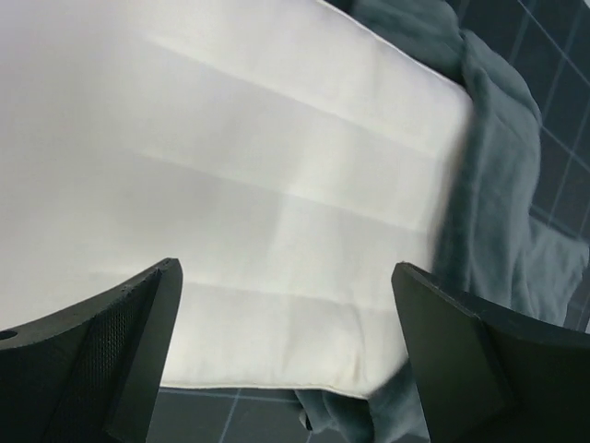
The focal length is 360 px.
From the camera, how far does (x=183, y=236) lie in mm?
227

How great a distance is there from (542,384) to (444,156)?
0.270 m

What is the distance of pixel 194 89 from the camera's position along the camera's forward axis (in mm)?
220

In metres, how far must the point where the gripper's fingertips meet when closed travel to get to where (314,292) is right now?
0.128

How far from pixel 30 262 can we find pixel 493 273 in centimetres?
34.4

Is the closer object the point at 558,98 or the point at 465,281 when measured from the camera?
the point at 465,281

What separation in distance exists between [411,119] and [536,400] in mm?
258

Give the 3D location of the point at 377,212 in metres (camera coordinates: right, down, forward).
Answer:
(0.065, -0.009, 0.288)

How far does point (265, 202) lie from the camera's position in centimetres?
24.8

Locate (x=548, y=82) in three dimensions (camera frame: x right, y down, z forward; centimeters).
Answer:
(35.7, -19.9, 50.6)

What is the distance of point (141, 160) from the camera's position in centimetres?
21.2

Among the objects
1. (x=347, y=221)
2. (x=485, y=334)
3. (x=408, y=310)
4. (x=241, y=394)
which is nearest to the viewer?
(x=485, y=334)

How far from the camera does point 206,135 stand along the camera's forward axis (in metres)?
0.226

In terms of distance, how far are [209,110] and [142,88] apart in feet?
0.131

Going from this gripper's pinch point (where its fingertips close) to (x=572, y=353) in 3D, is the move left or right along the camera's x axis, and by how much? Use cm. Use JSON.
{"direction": "right", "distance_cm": 4.6}

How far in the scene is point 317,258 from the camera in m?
0.270

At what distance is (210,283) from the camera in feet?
0.777

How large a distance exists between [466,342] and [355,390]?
0.751ft

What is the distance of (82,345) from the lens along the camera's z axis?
7.7 centimetres

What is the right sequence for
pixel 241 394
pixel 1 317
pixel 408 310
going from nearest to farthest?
1. pixel 408 310
2. pixel 1 317
3. pixel 241 394

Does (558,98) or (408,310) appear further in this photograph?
(558,98)

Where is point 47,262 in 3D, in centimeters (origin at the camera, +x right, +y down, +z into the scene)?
(-13.8, 2.2, 19.8)

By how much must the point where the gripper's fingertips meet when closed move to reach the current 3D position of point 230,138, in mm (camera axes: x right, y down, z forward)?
(-39, -72, 83)

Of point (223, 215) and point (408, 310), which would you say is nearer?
point (408, 310)

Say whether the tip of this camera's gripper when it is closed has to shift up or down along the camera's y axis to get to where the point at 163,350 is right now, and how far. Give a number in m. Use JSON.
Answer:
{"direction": "down", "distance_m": 0.026}

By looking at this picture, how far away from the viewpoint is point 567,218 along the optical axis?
1.926ft
